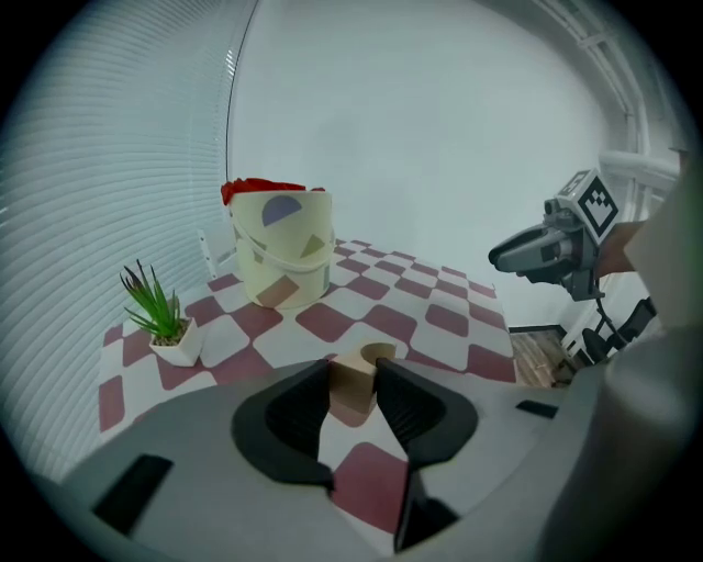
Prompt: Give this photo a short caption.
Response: Gripper above a checkered tabletop

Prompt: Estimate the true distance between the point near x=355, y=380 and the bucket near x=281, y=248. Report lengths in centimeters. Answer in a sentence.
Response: As the crow flies, the point near x=355, y=380 to the bucket near x=281, y=248 is 19.6 cm.

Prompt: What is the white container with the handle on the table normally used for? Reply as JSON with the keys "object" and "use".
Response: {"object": "bucket", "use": "holding and carrying things"}

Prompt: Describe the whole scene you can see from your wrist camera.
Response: Your gripper is holding a small tan object over a table with a maroon and white checkered covering. On the table are a small potted plant and a pale bucket with colored shapes on it and something red inside. There are white blinds on the left, a plain white wall behind, and another grey device with a black-and-white marker held up on the right.

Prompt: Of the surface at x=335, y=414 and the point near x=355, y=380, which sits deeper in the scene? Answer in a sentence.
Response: Given the surface at x=335, y=414 and the point near x=355, y=380, the farther one from the lens is the surface at x=335, y=414.

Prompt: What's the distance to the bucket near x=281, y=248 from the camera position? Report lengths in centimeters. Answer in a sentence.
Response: From the viewpoint of this photo, the bucket near x=281, y=248 is 22.2 cm away.

